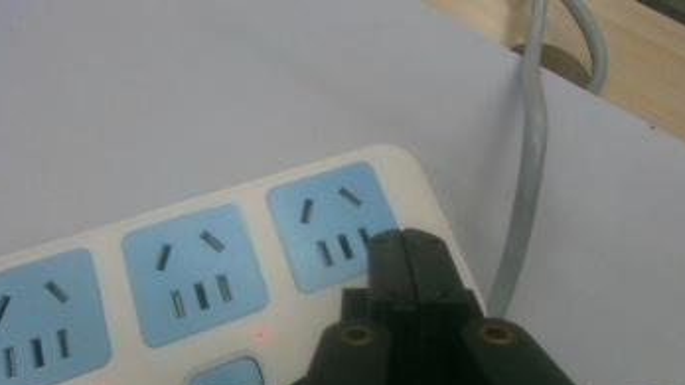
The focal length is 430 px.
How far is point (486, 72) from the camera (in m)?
0.189
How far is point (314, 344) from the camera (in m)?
0.115
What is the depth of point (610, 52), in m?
0.230
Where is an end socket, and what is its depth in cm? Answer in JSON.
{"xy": [332, 228], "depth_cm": 12.6}
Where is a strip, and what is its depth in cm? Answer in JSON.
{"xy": [194, 287], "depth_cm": 11.7}
